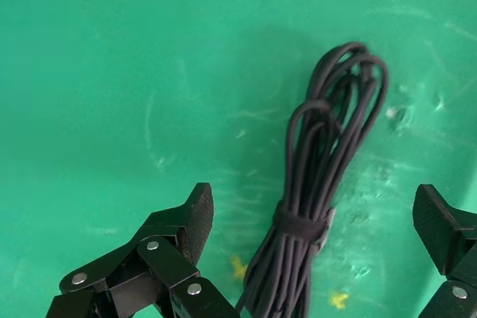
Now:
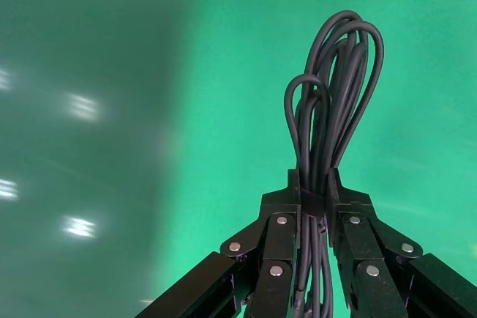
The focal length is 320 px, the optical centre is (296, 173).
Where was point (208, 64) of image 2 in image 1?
out of view
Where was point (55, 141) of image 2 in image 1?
out of view
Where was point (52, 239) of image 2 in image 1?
out of view
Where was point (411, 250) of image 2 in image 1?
on the gripper
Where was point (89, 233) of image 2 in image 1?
out of view
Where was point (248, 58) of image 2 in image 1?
out of view
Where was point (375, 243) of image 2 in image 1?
on the gripper
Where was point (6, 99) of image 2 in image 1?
out of view
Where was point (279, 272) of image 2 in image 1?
on the gripper
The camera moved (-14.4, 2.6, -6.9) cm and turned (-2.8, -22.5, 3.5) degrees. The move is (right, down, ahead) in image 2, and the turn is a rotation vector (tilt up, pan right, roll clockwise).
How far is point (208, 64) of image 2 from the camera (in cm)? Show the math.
In image 1: out of view, so can't triangulate
Estimated depth ≈ 28.8 cm
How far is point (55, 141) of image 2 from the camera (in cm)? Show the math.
In image 1: out of view, so can't triangulate
Estimated depth ≈ 39.0 cm
